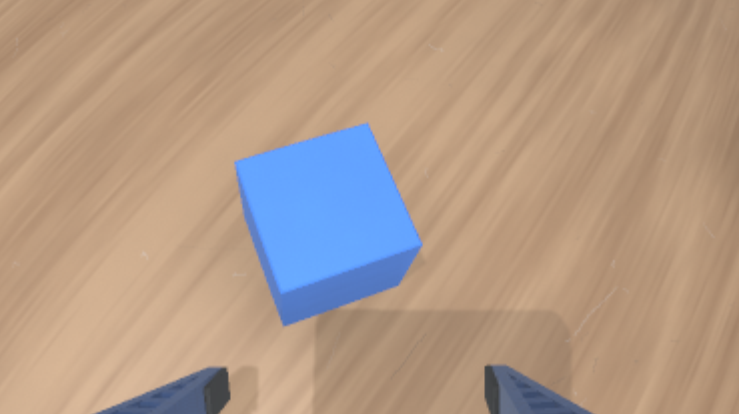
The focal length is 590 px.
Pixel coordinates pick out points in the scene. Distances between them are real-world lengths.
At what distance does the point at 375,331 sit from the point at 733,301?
168mm

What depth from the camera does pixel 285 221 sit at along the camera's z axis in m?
0.175

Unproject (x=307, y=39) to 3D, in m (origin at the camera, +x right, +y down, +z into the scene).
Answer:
(-0.029, -0.076, 0.261)

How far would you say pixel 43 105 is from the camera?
23.2 cm

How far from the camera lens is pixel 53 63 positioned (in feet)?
0.790

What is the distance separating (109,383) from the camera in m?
0.191

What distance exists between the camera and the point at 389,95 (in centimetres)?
25.3

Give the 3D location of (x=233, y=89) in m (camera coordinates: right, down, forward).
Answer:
(-0.058, -0.051, 0.245)

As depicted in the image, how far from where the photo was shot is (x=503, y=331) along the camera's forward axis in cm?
21.6

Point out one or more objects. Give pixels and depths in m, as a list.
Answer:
- cube [325,223]: 0.177 m

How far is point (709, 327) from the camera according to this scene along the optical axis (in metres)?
0.228

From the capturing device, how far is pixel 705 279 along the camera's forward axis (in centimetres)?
23.7
